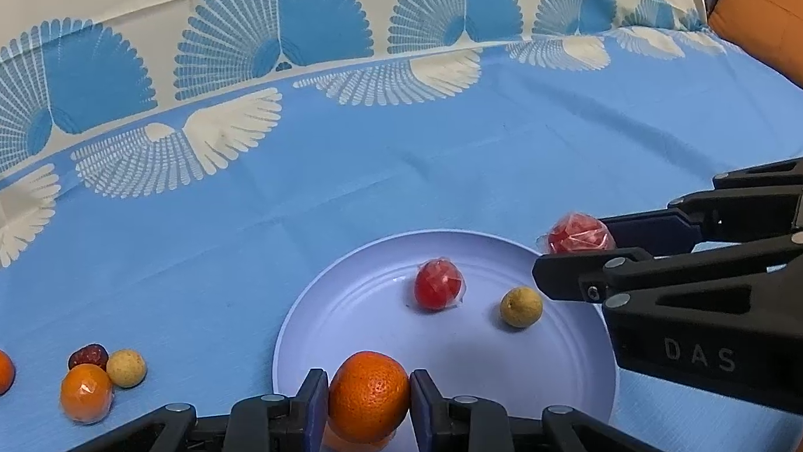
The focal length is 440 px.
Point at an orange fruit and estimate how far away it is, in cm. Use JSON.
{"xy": [369, 391], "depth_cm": 15.0}
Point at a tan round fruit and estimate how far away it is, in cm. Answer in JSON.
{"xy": [126, 367], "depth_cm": 25.0}
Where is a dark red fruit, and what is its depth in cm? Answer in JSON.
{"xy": [93, 354], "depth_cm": 25.9}
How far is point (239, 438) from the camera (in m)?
0.09
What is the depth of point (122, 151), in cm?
45.8
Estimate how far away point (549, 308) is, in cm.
27.6
